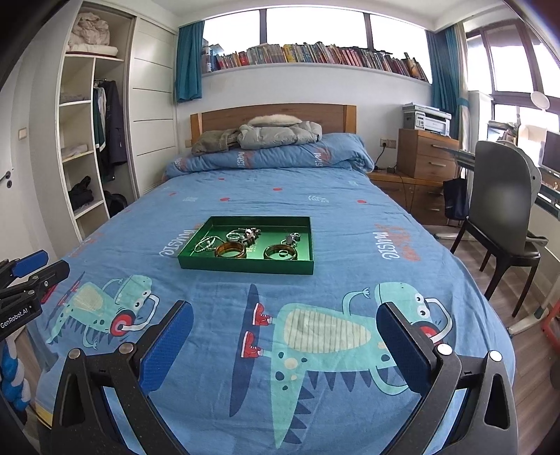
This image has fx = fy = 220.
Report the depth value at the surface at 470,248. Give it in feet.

4

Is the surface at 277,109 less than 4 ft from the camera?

no

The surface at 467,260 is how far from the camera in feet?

4

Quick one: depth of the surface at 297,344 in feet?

1

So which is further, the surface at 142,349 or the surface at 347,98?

surface at 347,98

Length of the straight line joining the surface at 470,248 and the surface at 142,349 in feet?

7

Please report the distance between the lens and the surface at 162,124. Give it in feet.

5

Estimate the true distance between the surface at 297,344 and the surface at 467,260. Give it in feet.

5

